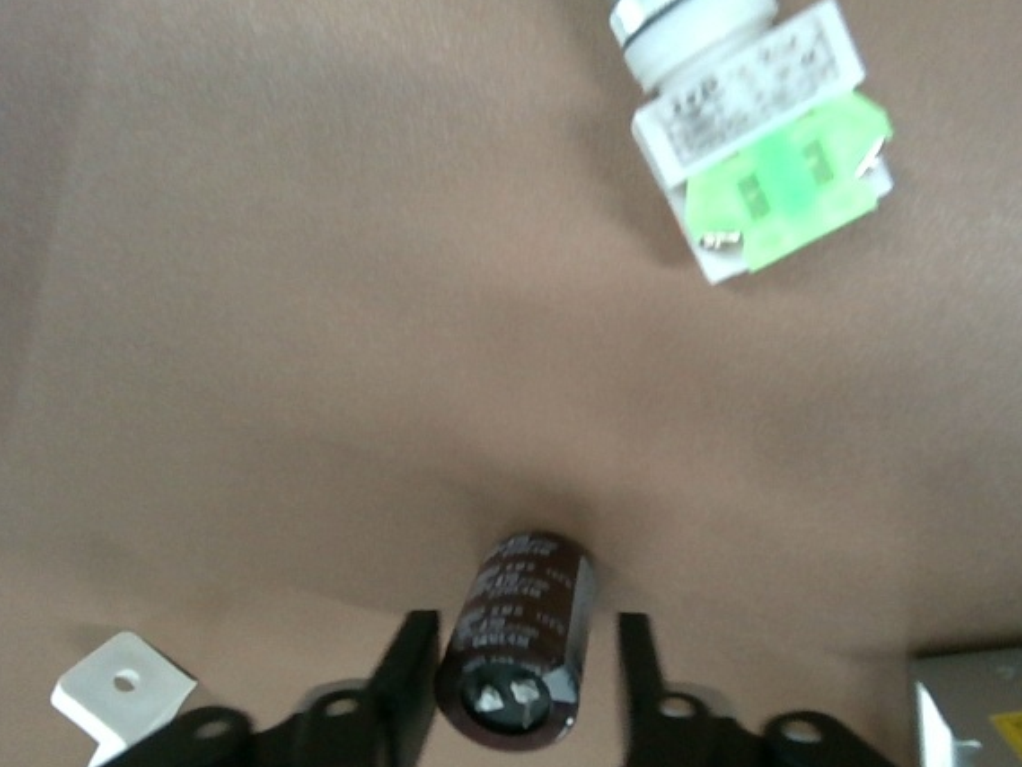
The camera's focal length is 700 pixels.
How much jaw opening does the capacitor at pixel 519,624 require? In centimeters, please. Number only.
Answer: 2.8
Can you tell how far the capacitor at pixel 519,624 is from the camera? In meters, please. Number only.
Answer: 0.138
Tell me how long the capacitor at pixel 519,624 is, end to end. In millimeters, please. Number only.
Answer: 49
